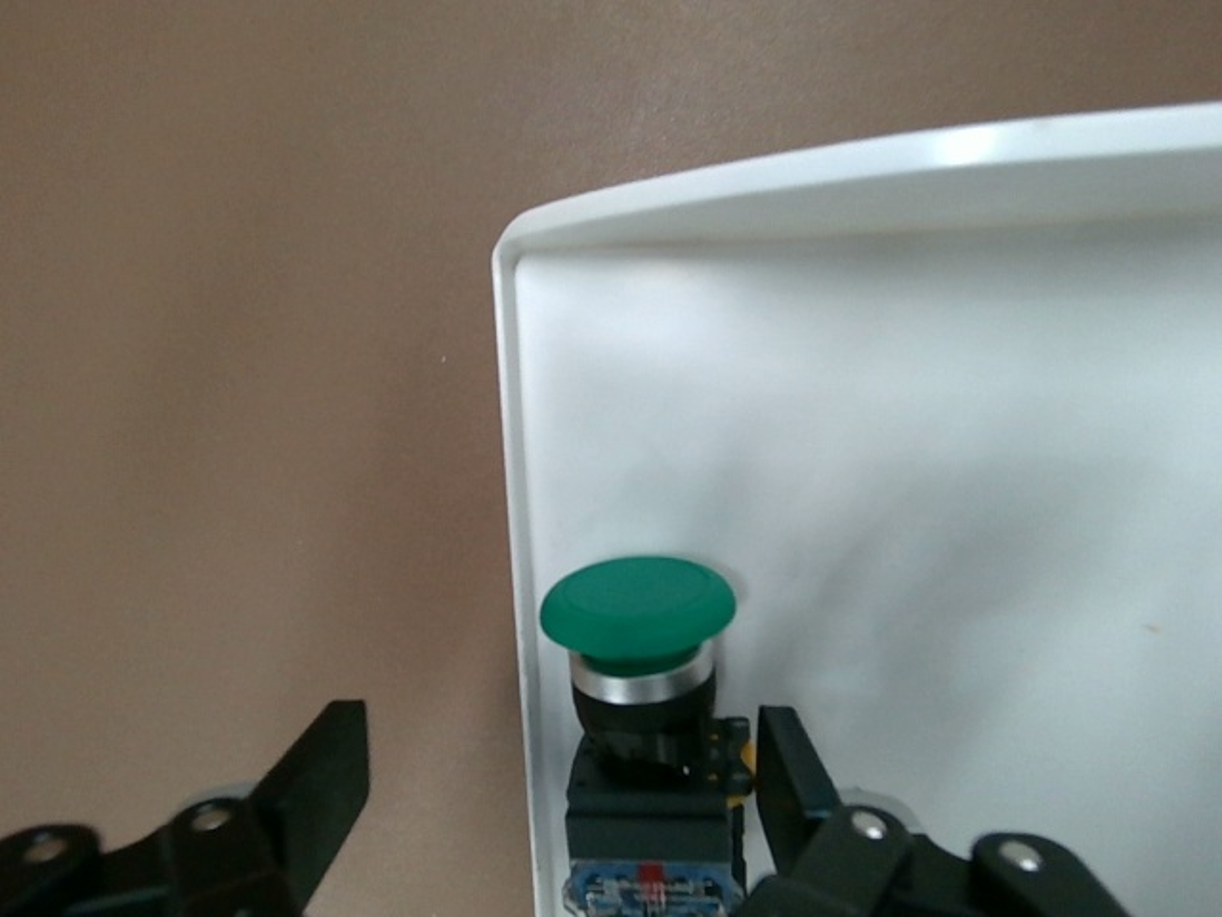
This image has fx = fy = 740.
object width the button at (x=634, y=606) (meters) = 0.038
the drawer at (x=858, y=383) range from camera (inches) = 6.0
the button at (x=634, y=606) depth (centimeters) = 14.3
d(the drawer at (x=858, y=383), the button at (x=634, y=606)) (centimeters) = 6.4
